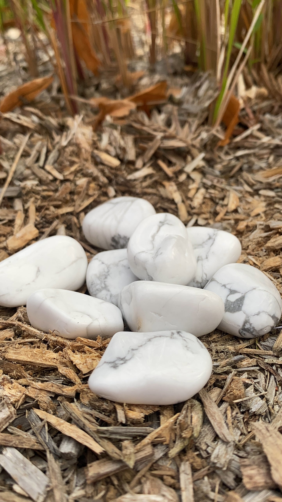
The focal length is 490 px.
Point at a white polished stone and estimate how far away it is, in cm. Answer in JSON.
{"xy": [151, 368], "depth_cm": 12.8}
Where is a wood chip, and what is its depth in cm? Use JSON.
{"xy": [70, 430], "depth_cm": 12.6}
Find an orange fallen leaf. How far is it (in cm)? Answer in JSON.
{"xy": [230, 119], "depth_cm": 22.3}
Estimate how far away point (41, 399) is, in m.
0.13
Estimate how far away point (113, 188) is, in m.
0.20
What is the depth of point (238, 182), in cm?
20.9
